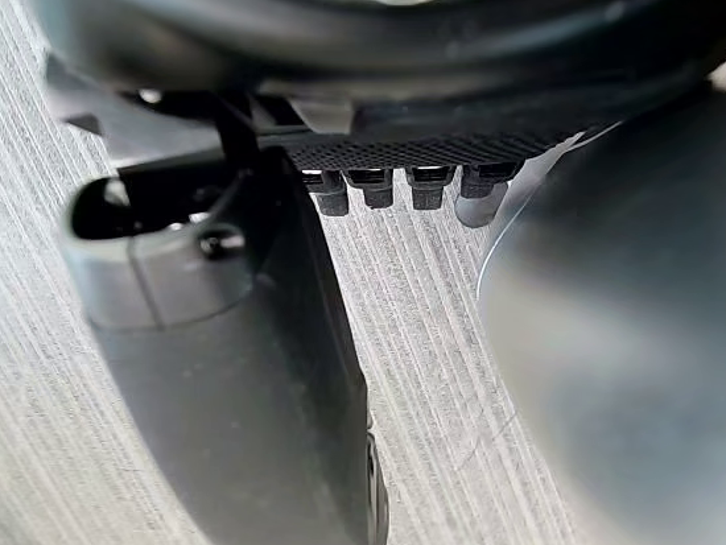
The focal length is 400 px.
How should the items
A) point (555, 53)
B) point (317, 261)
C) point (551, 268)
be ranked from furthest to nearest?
point (551, 268) → point (317, 261) → point (555, 53)

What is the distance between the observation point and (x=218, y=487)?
6.2cm

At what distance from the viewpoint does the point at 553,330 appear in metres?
0.09

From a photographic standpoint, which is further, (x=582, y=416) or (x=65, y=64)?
(x=582, y=416)

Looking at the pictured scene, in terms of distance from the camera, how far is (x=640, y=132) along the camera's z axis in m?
0.09

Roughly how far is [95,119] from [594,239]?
93mm

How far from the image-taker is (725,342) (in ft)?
0.21

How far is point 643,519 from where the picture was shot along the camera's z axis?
0.07 m

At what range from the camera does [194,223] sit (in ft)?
0.16

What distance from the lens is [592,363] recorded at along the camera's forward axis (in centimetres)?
8.2

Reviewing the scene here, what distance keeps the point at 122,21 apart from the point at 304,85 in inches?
0.75

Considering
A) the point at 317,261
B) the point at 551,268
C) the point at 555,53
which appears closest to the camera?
the point at 555,53

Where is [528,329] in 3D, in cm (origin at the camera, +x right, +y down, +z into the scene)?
(4.1, 1.4, 9.7)

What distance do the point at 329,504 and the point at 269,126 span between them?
0.201ft

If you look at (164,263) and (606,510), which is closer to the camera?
(164,263)

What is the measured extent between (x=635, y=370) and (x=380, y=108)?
0.225ft

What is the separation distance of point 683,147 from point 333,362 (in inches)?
3.35

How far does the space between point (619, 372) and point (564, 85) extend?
5.9 cm

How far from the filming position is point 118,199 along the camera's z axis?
54 mm

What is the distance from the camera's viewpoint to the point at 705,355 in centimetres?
6.6

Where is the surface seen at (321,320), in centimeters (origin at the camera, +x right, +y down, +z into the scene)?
(-0.7, 0.8, 6.3)

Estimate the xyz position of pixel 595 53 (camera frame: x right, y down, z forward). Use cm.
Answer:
(2.6, -2.4, 4.4)
